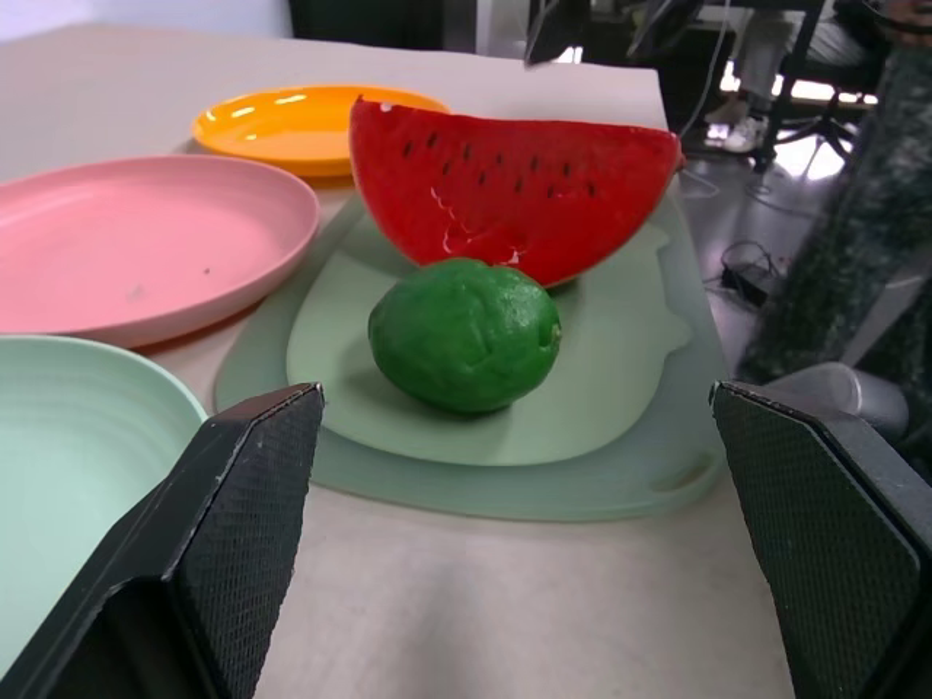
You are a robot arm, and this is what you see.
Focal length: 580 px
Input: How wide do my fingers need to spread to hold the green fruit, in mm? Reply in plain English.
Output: Looks like 67 millimetres.
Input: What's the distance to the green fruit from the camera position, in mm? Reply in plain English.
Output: Around 181 millimetres.
